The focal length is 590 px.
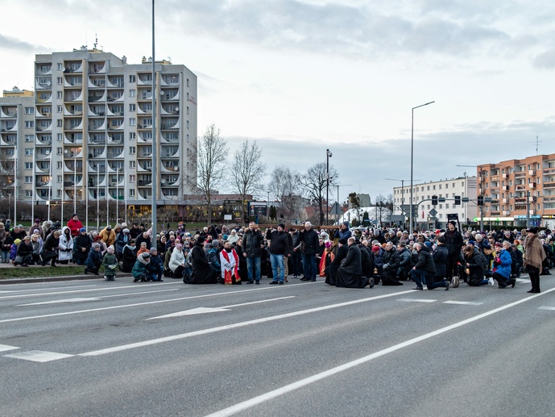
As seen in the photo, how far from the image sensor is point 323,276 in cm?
2275

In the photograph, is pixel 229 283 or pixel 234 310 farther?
pixel 229 283

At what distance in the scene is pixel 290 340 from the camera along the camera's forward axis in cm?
909

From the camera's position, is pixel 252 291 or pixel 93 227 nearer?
pixel 252 291

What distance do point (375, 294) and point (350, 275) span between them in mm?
1950

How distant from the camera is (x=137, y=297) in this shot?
15.1m

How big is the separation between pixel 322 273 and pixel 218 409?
1712 cm

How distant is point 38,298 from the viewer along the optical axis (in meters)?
14.9

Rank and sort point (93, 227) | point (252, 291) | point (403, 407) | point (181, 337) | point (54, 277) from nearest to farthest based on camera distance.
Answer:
1. point (403, 407)
2. point (181, 337)
3. point (252, 291)
4. point (54, 277)
5. point (93, 227)

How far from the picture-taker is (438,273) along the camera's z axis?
1798 cm

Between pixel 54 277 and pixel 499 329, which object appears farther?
pixel 54 277

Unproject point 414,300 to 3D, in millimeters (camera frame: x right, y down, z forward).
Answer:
(3395, 2277, 14759)

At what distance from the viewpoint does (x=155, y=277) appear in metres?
20.3

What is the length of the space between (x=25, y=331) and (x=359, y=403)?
21.0ft

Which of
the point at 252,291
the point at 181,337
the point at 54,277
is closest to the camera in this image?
the point at 181,337

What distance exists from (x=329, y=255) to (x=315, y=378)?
1510 cm

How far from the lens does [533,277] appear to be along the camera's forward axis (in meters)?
16.4

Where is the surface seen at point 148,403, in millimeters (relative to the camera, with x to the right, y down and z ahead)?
(-1247, 1887, 5754)

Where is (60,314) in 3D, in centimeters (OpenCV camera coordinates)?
(-429, 211, 1177)

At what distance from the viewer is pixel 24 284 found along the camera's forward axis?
1893cm

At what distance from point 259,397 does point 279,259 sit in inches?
534

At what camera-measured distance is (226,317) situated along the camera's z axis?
11591 millimetres

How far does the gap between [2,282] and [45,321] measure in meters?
8.83
